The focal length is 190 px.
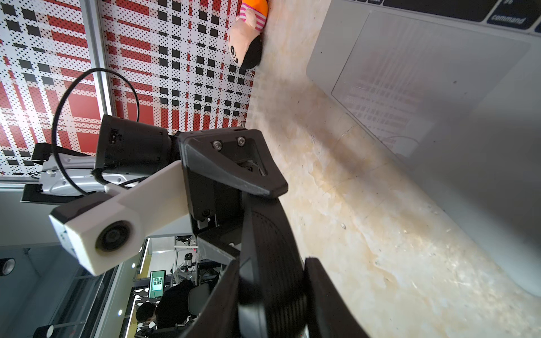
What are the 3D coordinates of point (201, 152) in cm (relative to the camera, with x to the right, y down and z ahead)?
(-5.0, -0.9, 13.3)

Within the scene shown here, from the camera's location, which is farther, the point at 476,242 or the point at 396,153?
the point at 396,153

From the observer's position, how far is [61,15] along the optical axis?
44.9 cm

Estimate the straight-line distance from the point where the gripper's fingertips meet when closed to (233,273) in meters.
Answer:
0.021

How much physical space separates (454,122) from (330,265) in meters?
0.185

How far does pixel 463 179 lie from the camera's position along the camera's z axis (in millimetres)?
117

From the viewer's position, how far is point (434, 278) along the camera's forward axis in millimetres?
135

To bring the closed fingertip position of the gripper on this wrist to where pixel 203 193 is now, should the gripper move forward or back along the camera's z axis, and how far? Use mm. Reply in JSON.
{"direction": "forward", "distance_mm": 67}

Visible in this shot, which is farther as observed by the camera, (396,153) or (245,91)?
(245,91)

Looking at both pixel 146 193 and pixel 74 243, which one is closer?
pixel 74 243

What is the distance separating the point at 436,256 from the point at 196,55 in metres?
0.680

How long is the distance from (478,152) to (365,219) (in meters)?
0.101

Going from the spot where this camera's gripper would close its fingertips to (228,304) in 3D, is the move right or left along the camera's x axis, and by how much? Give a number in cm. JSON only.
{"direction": "left", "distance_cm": 1.7}

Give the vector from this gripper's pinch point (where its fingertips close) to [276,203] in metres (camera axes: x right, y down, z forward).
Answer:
(0.002, -0.031, 0.015)

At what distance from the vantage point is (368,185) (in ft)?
0.622

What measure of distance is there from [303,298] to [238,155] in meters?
0.109

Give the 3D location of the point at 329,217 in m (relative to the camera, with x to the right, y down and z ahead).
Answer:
(0.073, 0.061, 0.241)

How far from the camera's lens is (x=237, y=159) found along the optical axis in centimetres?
15.7

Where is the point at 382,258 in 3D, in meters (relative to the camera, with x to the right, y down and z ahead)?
(0.101, 0.078, 0.172)

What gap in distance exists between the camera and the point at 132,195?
0.135 metres

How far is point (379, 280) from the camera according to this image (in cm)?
17.4

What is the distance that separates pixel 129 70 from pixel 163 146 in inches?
19.98

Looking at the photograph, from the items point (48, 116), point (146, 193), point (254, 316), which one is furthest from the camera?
point (48, 116)

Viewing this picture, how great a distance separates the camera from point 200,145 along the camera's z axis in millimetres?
137

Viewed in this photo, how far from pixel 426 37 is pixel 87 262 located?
26.9 centimetres

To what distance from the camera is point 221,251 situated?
149 millimetres

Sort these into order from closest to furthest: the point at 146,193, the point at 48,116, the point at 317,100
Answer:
the point at 146,193
the point at 317,100
the point at 48,116
